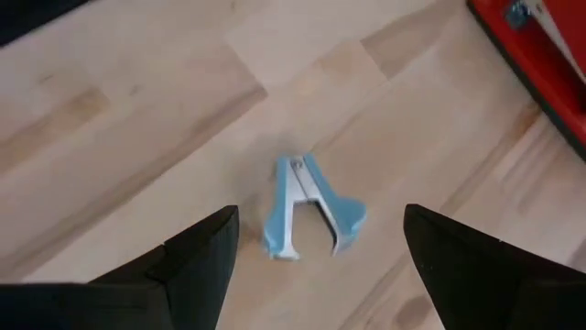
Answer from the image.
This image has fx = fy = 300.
Please estimate how far the blue staple remover lies ahead of the gripper tips along its pointing axis. (Unit: cm) Round it. Return JSON. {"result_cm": 5}
Does the extended centerline of the gripper come within 3 cm of the blue staple remover? Return JSON. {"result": true}
